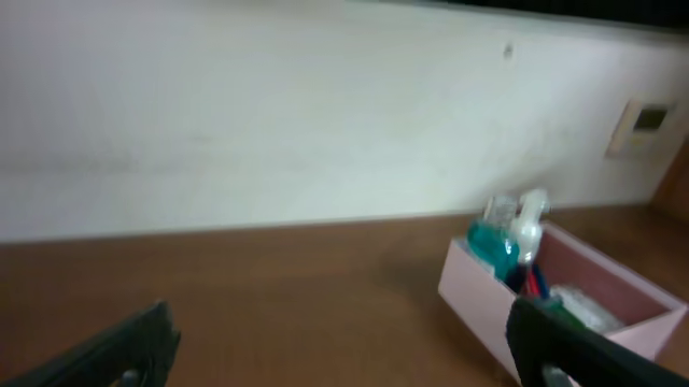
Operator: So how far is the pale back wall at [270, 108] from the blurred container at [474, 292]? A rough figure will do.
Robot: ~41 cm
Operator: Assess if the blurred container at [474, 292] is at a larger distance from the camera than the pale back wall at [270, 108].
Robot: nope
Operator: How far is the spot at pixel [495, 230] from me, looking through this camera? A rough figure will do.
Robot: ~43 cm
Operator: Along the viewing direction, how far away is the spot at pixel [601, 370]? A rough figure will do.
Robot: ~6 cm
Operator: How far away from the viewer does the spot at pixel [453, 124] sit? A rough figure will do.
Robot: ~66 cm
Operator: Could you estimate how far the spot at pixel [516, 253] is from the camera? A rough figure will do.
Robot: ~42 cm
